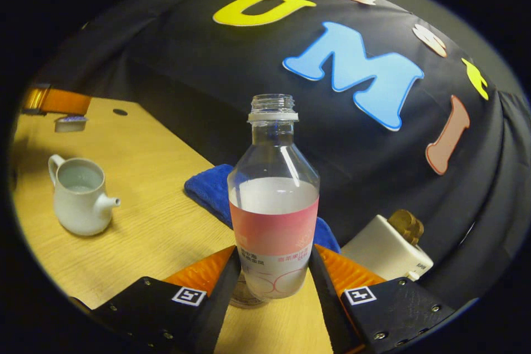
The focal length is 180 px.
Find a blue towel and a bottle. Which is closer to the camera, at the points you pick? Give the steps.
Blue towel: pixel (207, 185), depth ~ 31.2 cm
Bottle: pixel (274, 178), depth ~ 8.8 cm
Comparison: 8.8 < 31.2
Closer: bottle
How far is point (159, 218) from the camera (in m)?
0.21
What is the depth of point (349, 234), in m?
0.45
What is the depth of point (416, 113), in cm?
34.9
